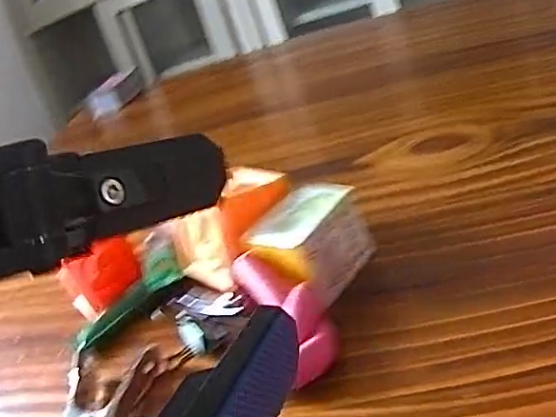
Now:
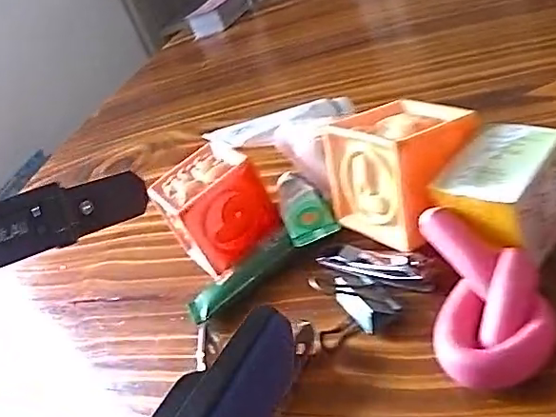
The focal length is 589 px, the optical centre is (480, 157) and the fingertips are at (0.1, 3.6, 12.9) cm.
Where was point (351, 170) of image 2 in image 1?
[188, 226]
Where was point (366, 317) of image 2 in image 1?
[198, 343]
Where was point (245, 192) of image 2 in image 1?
[115, 248]
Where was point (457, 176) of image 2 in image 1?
[263, 227]
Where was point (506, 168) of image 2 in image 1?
[299, 220]
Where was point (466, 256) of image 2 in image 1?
[268, 290]
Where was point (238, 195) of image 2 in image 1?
[110, 250]
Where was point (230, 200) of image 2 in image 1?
[104, 254]
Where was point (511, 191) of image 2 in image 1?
[298, 237]
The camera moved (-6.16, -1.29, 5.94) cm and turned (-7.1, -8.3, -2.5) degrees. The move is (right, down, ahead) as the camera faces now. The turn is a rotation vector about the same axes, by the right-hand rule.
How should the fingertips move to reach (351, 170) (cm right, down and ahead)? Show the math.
Match in image 1: (188, 226)
Lens distortion: too large to triangulate
Depth: about 27.7 cm
Right of the camera = (x - centre x) * depth / focal length = (351 - 480) * 27.7 / 589 = -6.1 cm
Down from the camera = (y - centre y) * depth / focal length = (170 - 157) * 27.7 / 589 = 0.6 cm
From the fingertips = (right, down, depth) - fingertips = (-6.1, 0.6, 27.7) - (0.1, 3.6, 12.9) = (-6.2, -3.0, 14.8) cm
Would closing now pinch that exact spot? no
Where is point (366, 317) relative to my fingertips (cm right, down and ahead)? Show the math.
Match in image 1: (198, 343)
Lens distortion: too large to triangulate
Depth: about 24.3 cm
Right of the camera: about -4.9 cm
Down from the camera: about 6.9 cm
From the fingertips = (right, down, depth) - fingertips = (-4.9, 6.9, 24.3) - (0.1, 3.6, 12.9) = (-5.0, 3.3, 11.4) cm
Would closing now pinch that exact spot? no
